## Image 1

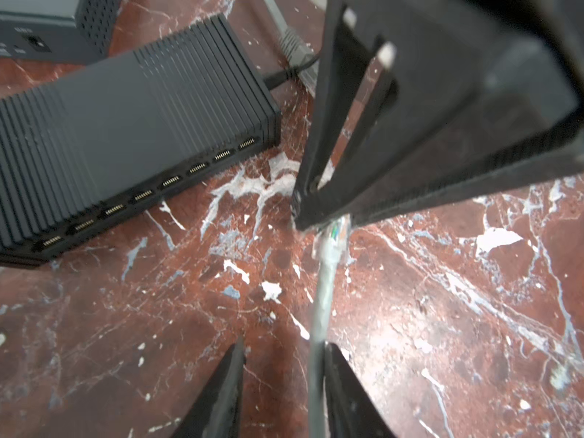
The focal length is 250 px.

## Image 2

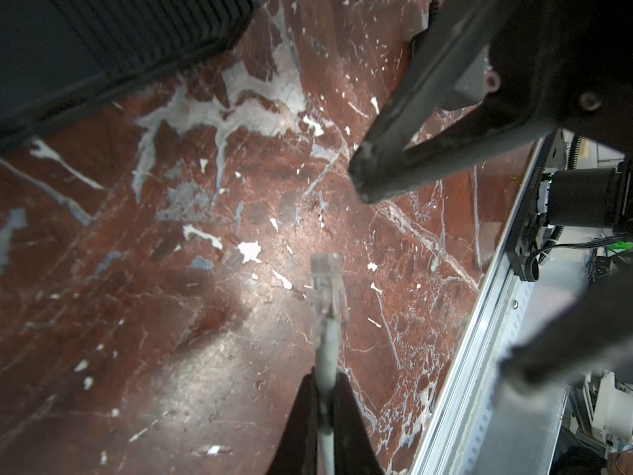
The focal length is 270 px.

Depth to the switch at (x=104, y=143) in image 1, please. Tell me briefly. Roughly 10.8 centimeters.
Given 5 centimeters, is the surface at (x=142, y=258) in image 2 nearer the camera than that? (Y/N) N
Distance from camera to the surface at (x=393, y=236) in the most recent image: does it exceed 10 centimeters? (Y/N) Y
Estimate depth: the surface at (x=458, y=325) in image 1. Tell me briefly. 13.3 centimeters from the camera.
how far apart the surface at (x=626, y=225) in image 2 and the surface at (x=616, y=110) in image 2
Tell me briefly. Around 27.2 centimeters.
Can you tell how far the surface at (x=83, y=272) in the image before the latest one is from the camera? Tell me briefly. About 11.8 centimeters from the camera.
